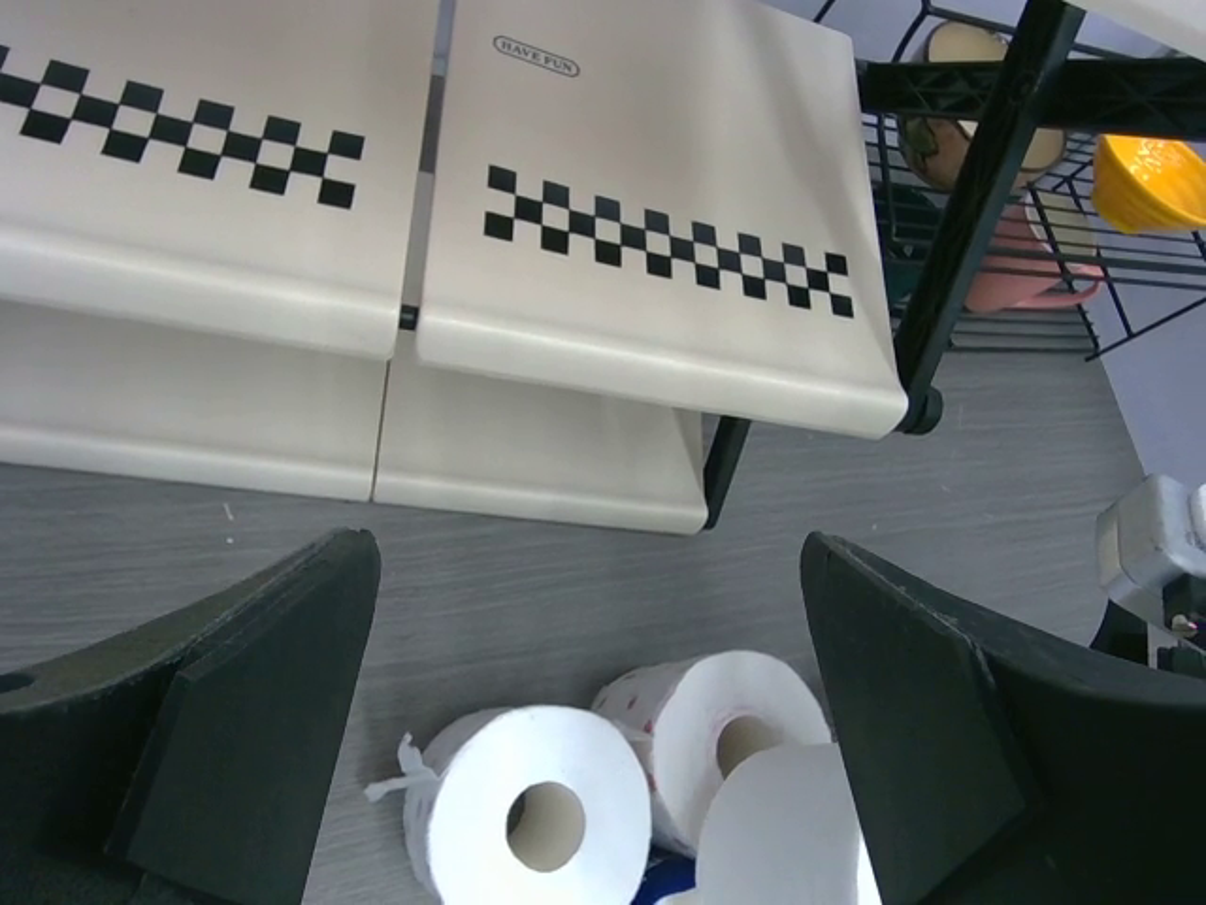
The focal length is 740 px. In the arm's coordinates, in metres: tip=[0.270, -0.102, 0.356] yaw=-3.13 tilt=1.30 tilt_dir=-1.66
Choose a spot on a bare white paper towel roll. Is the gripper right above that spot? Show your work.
Bare white paper towel roll: at (781, 843)
Where the gripper would land: (400, 695)
Gap right in the picture ≈ 0.131 m
Gap up in the picture ≈ -0.070 m
Picture right, in the arm's axes = (cos(yaw), sin(yaw)) = (cos(-3.13), sin(-3.13)) = (-1.000, -0.012)
Picture up, in the arm's axes = (-sin(yaw), cos(yaw)) = (0.012, -1.000)
Move = gap right * picture right + gap up * picture up = 0.131 * (-1.000, -0.012) + (-0.070) * (0.012, -1.000) = (-0.132, 0.068) m
Target = tip + move = (0.270, -0.102) + (-0.132, 0.068) = (0.138, -0.034) m
Length of the move = sqrt((-0.132)^2 + 0.068^2) = 0.148 m
Lined up (within 0.02 m)? 0.148 >= 0.02, so no
